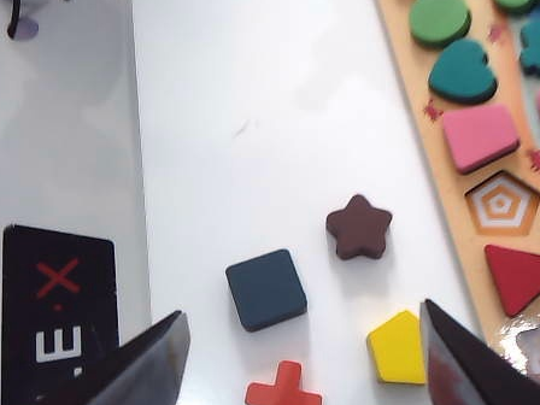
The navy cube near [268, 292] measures 3 centimeters across.
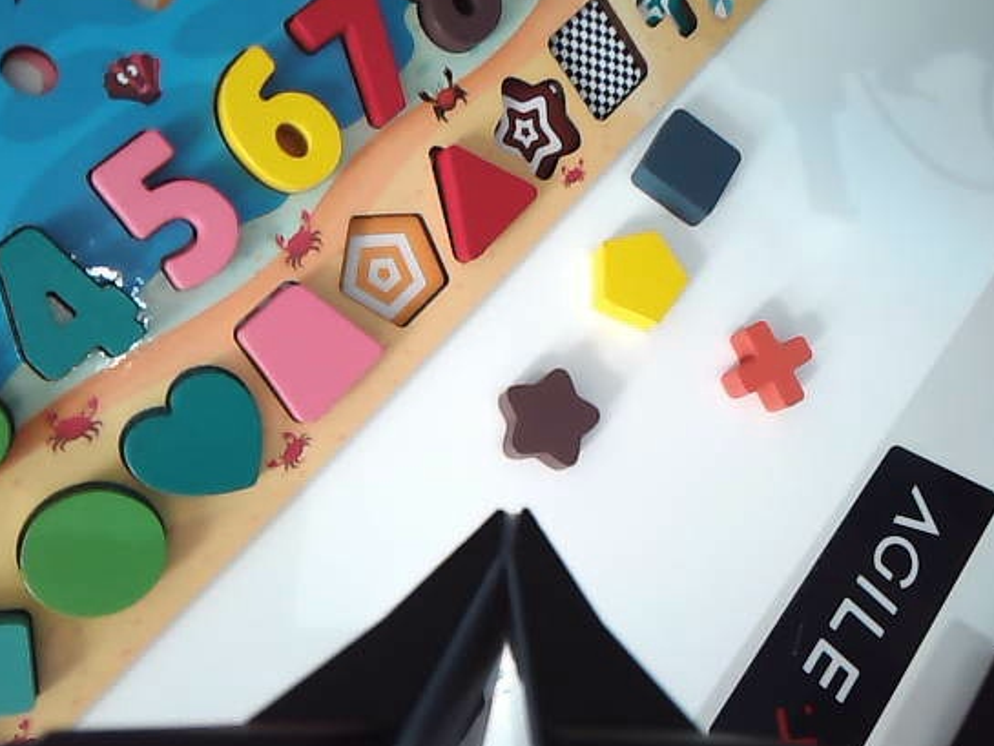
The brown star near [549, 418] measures 3 centimeters across.
